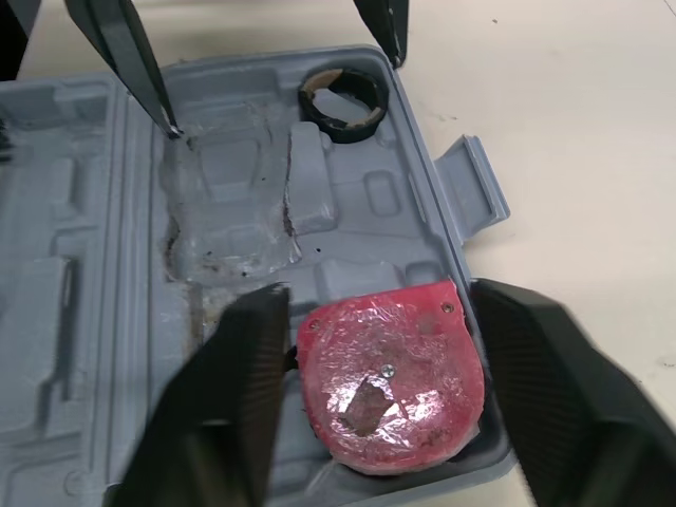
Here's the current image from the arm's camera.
Is point (322, 168) more than 3 inches from where the picture was taken? (Y/N)
Y
i need the depth for point (269, 216)
(Unit: inches) Tell me briefly.
Roughly 7.1 inches.
So how far away from us is the red tape measure @ (391, 370) in this picture (inches)? Tell me briefly.
The depth is 5.3 inches.
